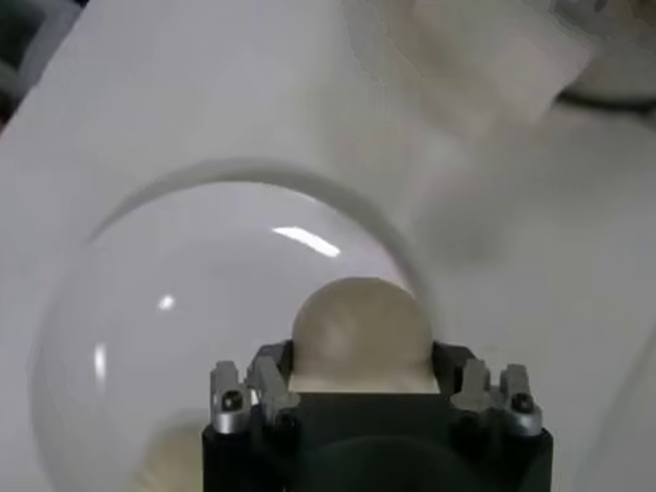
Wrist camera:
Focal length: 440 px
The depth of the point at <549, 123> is 17 in.
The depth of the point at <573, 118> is 17 in.
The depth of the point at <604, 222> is 17 in.
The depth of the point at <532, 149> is 17 in.
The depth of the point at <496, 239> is 17 in.
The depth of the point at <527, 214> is 17 in.
